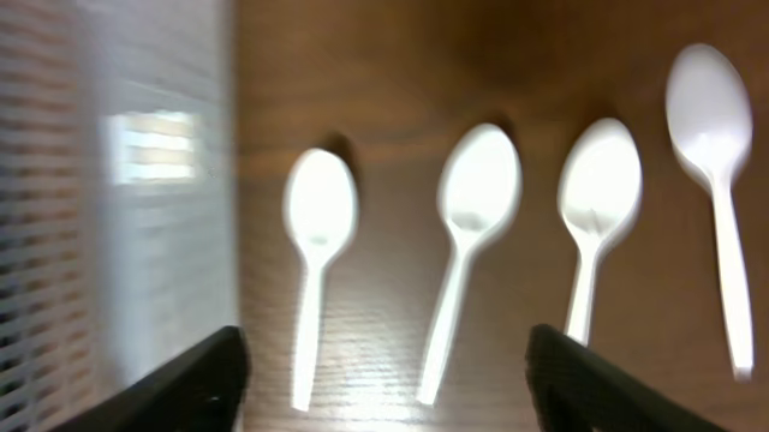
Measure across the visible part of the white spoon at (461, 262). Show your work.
True size ≈ 17.1 cm
Opposite edges: (426, 404), (496, 126)
Size in the image = √((496 − 426)² + (404 − 126)²) = 287 px
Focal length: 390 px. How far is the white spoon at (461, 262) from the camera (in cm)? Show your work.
Distance = focal length × true size ÷ size in the image = 390 × 17.1 ÷ 287 = 23.2 cm
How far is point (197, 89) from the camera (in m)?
0.241
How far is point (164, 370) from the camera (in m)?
0.069
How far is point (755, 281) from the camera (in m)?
0.203
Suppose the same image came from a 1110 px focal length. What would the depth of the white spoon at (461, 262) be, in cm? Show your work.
Distance = focal length × true size ÷ size in the image = 1110 × 17.1 ÷ 287 = 66.1 cm
